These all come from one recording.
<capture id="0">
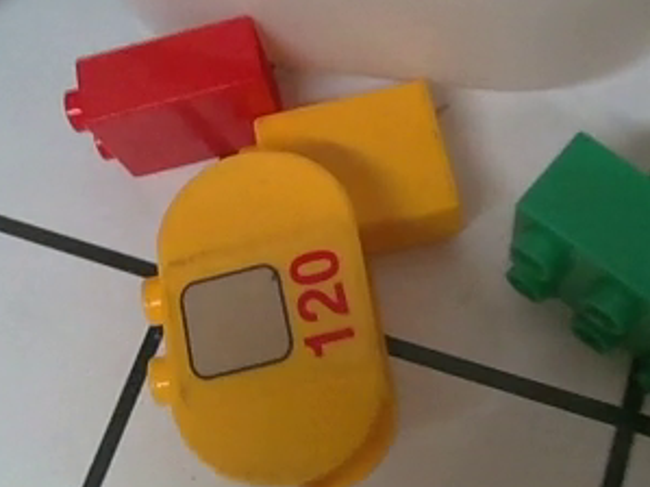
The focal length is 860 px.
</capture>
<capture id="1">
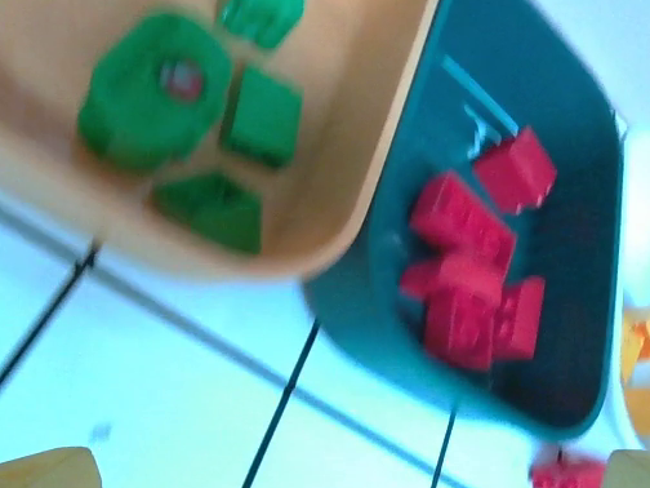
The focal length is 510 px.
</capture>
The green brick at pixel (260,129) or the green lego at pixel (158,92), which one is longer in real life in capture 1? green lego
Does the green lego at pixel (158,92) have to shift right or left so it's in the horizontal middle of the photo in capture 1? right
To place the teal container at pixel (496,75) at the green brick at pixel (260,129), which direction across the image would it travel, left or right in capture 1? left
